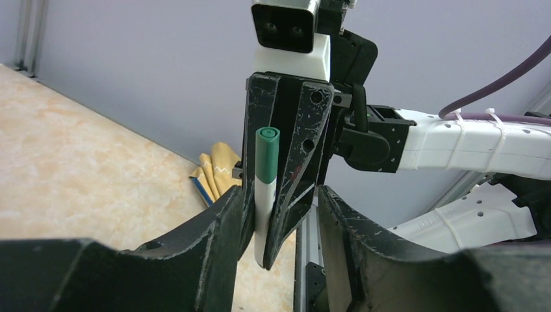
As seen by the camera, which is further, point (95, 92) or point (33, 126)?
point (95, 92)

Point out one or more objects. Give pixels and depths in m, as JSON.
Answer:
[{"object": "pen", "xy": [263, 195], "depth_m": 0.163}]

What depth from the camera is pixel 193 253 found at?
0.216 ft

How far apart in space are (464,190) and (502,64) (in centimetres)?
28.6

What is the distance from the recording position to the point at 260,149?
5.72 inches

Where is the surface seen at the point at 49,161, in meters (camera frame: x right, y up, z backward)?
(-0.365, -0.009, -0.438)

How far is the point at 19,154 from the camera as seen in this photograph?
16.62 inches

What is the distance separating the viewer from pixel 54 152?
1.500ft

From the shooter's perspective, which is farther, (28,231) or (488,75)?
(488,75)

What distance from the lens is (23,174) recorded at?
1.307 feet

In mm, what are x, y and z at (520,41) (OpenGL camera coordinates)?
(466, 221, -538)

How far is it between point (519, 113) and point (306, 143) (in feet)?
2.12

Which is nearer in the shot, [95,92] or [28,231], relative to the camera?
[28,231]

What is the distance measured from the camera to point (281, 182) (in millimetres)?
183

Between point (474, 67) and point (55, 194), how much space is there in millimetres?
774

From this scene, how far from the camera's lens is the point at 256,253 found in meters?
0.17

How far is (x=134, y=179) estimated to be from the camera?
50.2cm

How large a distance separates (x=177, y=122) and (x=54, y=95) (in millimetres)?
248
